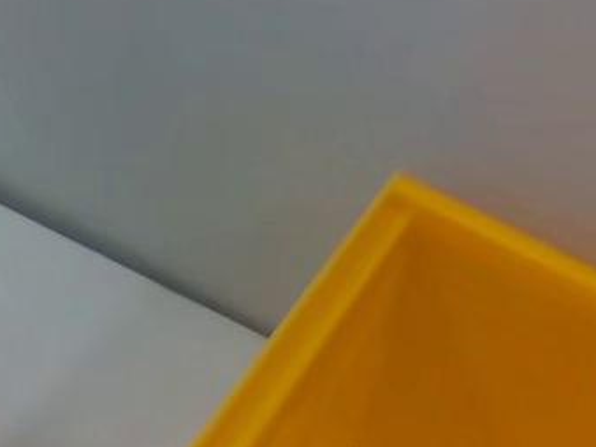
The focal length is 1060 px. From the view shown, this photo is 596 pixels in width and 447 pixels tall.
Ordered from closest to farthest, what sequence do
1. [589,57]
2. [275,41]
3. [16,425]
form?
[589,57], [275,41], [16,425]

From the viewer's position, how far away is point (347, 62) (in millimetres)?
307

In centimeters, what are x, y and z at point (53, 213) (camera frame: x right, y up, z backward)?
(-9.8, 0.4, -42.3)

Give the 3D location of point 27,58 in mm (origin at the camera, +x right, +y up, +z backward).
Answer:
(-95, 58, -370)

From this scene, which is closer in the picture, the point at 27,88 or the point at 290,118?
the point at 290,118

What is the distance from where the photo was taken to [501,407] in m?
0.32

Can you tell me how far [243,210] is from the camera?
36.8cm

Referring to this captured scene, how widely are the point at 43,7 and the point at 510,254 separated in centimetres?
17.2

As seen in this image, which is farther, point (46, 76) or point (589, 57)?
point (46, 76)

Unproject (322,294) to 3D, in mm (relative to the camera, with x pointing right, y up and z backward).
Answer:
(6, -18, -270)

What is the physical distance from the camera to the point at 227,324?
0.40 m

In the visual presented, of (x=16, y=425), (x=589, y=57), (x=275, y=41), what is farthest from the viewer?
(x=16, y=425)

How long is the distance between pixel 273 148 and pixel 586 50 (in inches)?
4.24

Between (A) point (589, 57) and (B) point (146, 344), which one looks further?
(B) point (146, 344)

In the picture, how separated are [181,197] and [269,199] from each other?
38mm

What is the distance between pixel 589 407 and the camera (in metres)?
0.31

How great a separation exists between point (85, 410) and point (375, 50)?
0.532ft

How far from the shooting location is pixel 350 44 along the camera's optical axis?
0.30m

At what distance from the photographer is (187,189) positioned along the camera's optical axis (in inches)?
14.75

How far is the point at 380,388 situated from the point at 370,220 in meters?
0.07

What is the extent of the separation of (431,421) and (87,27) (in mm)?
169

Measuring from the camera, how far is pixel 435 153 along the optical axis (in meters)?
0.31

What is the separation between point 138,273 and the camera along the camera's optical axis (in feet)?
1.35
